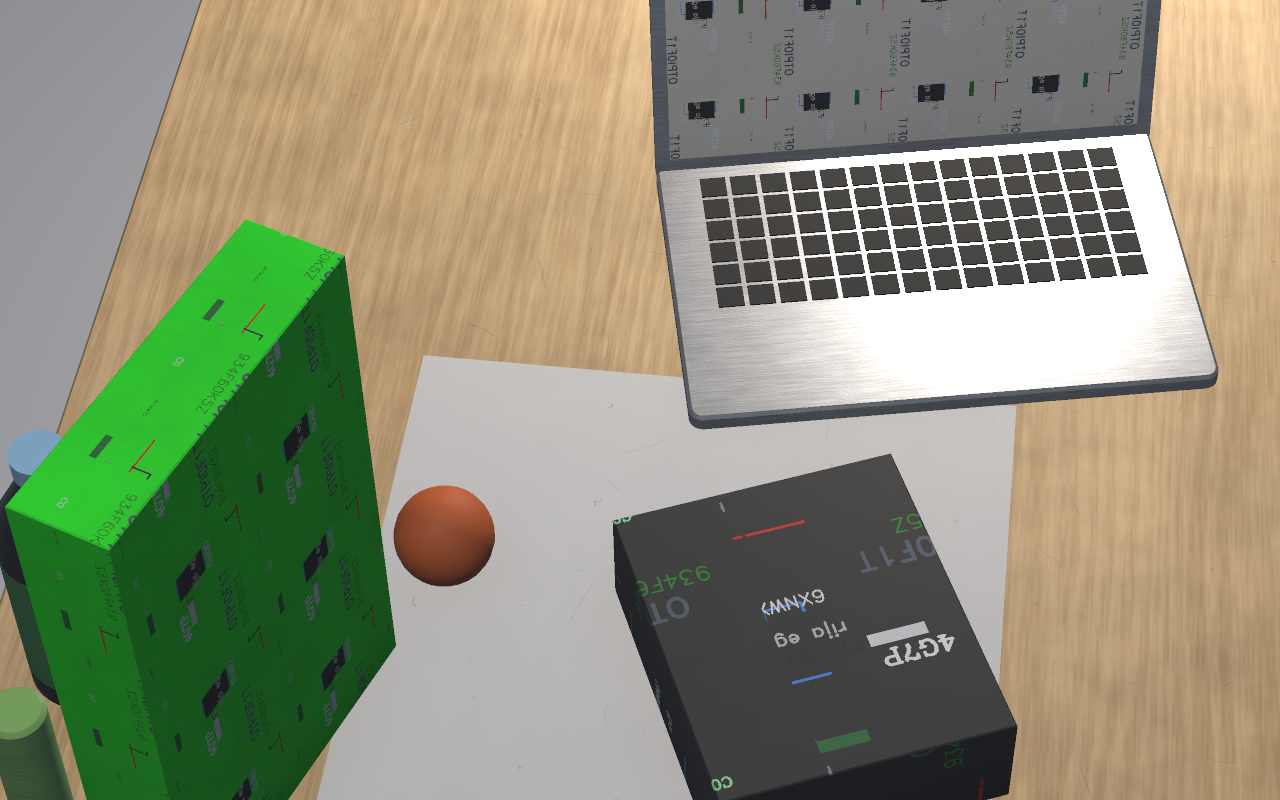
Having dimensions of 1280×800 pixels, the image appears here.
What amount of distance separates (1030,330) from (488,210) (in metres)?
0.351

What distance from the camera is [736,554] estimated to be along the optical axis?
1611 mm

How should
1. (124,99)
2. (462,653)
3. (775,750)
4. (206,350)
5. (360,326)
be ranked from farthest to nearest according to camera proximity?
(124,99)
(360,326)
(462,653)
(775,750)
(206,350)

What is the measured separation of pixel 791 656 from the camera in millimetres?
1565

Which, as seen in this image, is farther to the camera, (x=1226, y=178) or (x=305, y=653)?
(x=1226, y=178)

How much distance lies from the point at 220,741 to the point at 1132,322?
0.630 metres

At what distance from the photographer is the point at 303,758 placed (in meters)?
1.586

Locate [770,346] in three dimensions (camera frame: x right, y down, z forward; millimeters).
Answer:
(78, -32, 1781)

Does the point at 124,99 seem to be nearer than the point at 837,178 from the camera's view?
No

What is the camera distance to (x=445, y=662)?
1645mm

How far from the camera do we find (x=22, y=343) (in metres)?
2.903

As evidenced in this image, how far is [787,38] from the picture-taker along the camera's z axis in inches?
71.96

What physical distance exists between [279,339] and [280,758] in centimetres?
27.6

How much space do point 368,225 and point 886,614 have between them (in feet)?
1.556

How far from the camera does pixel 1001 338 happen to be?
5.846ft

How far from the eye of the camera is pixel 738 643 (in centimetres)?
157.1

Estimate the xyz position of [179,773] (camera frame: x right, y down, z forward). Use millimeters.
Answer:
(-224, 182, 1449)

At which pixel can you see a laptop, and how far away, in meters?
(916, 207), 1.856 meters
